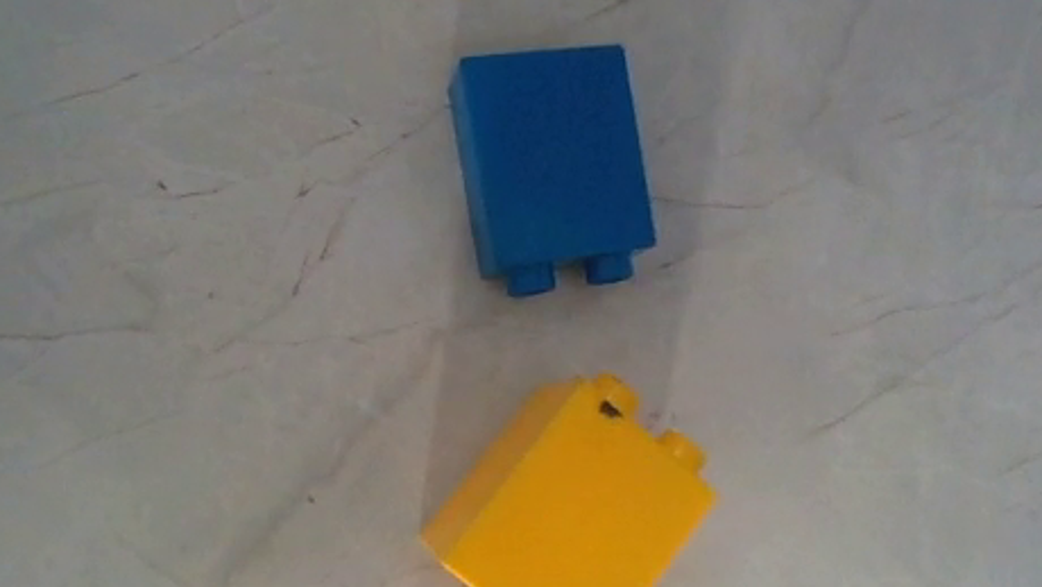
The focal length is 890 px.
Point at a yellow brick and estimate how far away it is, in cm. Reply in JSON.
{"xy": [571, 522], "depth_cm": 14.7}
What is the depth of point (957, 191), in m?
0.201
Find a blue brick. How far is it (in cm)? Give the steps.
Pixel: (549, 159)
Edges: (533, 50), (568, 263)
Apparent size = √((568 − 533)² + (263 − 50)²) = 216 px
Real size ≈ 3.9 cm
Depth = focal length × real size ÷ apparent size = 890 × 3.9 ÷ 216 = 16.1 cm
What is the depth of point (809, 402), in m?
0.192
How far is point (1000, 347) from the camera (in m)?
0.204
